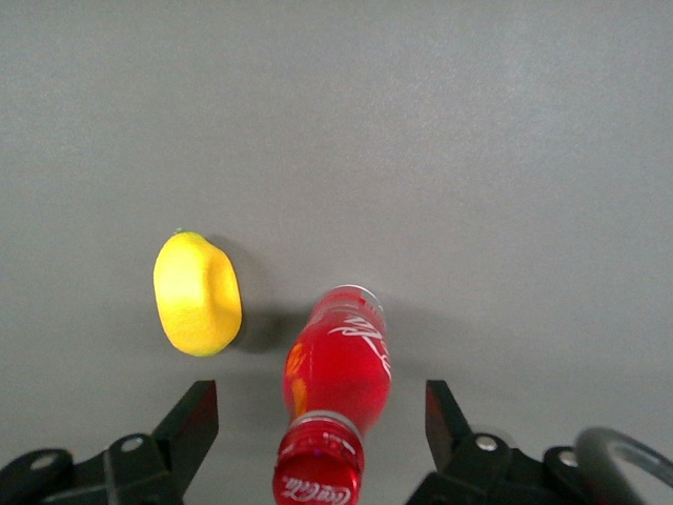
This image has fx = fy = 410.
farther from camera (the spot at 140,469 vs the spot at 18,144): spot at 18,144
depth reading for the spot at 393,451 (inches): 11.9
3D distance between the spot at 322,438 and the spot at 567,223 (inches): 9.7
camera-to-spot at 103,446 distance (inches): 12.3
